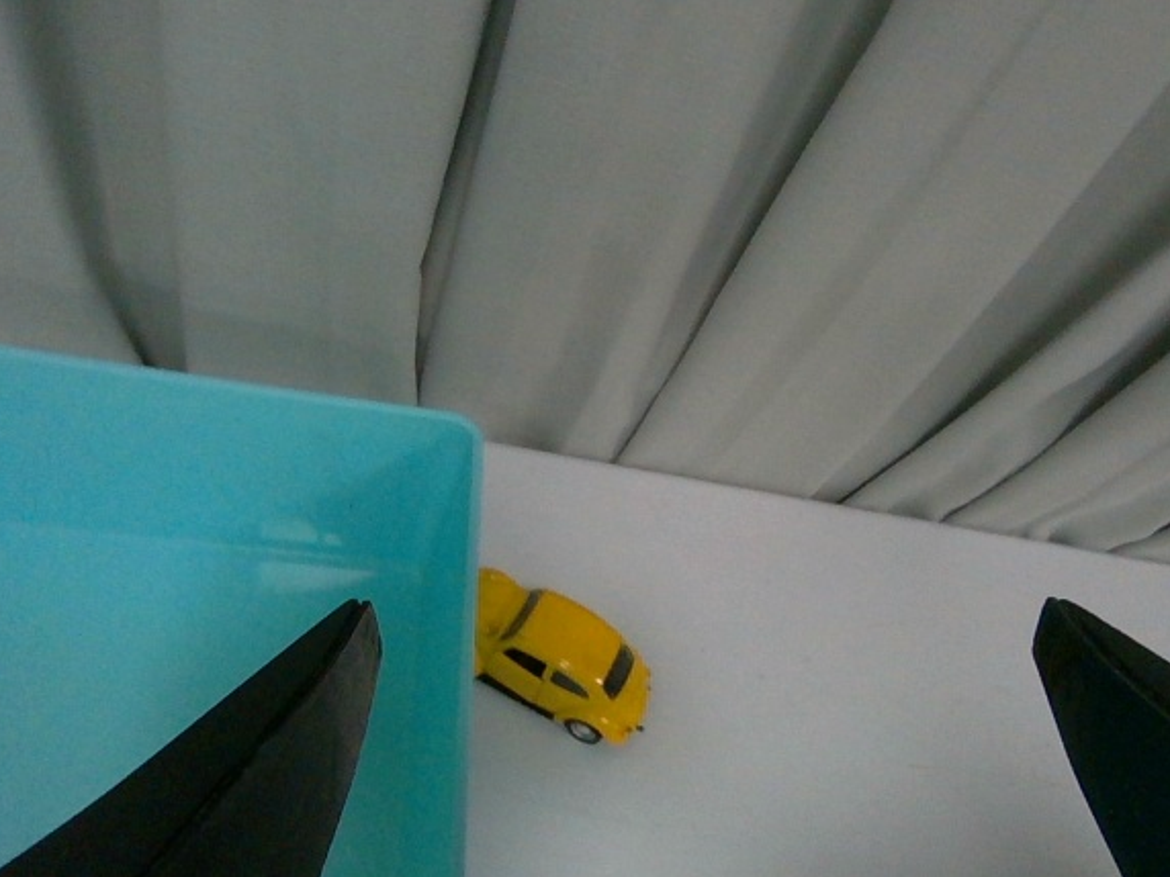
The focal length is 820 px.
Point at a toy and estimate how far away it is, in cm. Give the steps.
Position in the image: (547, 649)
Edges: (527, 703), (586, 608)
Span in the image = √((586 - 527)² + (703 - 608)²) = 112 px
Physical span ≈ 4.9 cm
Distance from the camera = focal length · physical span / span in the image = 820 · 4.9 / 112 = 35.9 cm
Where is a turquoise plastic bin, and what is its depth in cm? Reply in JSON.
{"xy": [256, 530], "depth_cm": 36.0}
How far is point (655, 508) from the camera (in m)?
0.47
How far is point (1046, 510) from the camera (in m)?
0.52
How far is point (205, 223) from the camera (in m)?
0.33
